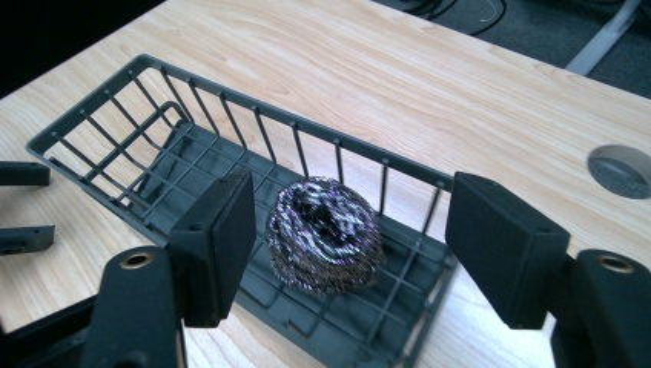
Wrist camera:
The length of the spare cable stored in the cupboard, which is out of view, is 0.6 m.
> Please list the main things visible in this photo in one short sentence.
The photo shows a metallic scourer in a dark wire basket on a wooden table, with black gripper parts at the edges.
> Check whether the steel-wool scourer at [326, 230] lies at a greater depth than point [191, 16]. Answer yes or no.
no
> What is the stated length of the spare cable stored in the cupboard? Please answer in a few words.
It is 0.6 m.
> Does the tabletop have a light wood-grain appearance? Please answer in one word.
Yes
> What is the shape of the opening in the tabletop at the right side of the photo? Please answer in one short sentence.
The opening in the tabletop is round.
> What's the camera's distance to point [160, 167] in centimeters?
approximately 25.5 centimetres
> Estimate how far from the lens point [375, 31] is. I need it in centimeters.
approximately 37.0 centimetres
